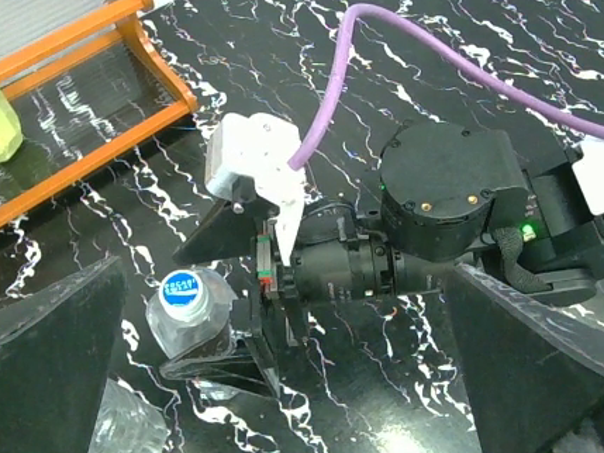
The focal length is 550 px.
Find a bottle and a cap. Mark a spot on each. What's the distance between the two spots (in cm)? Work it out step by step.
Bottle: at (130, 435), depth ≈ 40.2 cm
Cap: at (183, 291), depth ≈ 36.2 cm
Offset across the image ≈ 12.3 cm
Depth offset = 40.2 − 36.2 = 4.0 cm
Total distance = √(offset across the image² + depth offset²) = √(12.3² + 4.0²) = 12.9 cm
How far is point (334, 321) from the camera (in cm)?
55.0
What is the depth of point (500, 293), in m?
0.118
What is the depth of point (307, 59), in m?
0.733
